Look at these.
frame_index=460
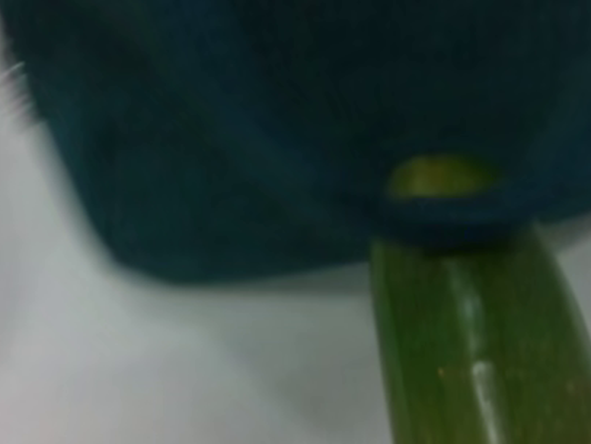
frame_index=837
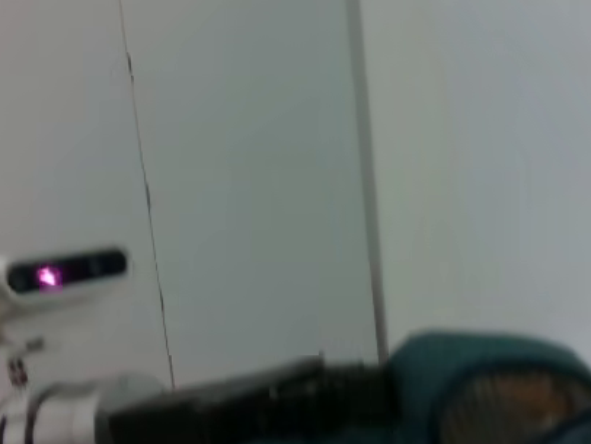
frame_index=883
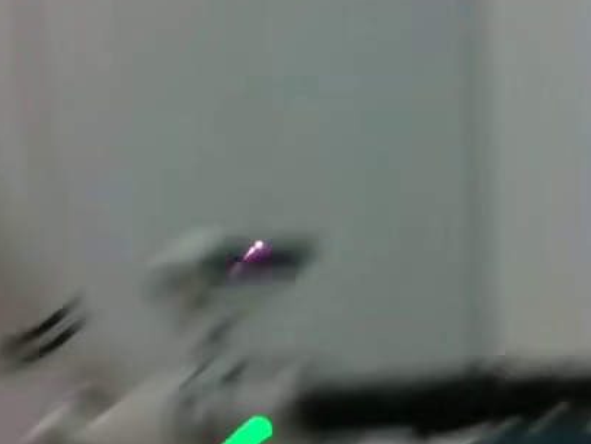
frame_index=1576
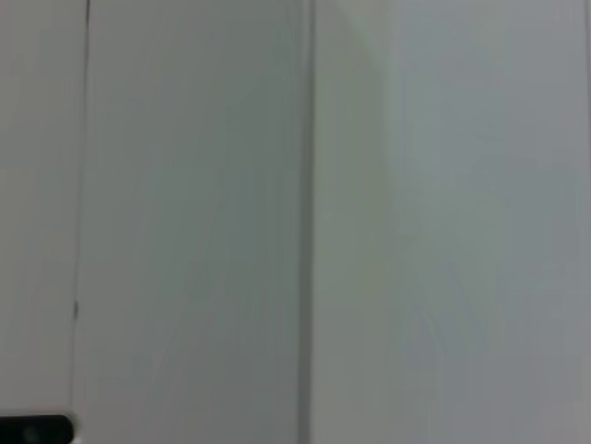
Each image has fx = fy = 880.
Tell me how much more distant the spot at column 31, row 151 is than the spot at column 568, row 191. 50.6 centimeters.
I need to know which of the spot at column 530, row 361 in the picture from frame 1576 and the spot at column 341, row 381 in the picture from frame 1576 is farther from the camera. The spot at column 341, row 381 in the picture from frame 1576.
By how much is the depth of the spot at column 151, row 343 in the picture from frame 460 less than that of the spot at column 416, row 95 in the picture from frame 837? 70.0 centimeters.
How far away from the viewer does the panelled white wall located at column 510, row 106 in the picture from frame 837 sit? 77.4 centimeters.
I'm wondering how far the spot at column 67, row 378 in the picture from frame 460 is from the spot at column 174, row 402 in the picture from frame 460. 4.0 centimeters.
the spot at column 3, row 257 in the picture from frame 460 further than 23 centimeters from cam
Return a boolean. True
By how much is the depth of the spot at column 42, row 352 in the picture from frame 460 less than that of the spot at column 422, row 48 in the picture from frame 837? 64.9 centimeters.
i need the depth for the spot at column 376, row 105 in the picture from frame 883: 117.2 centimeters.
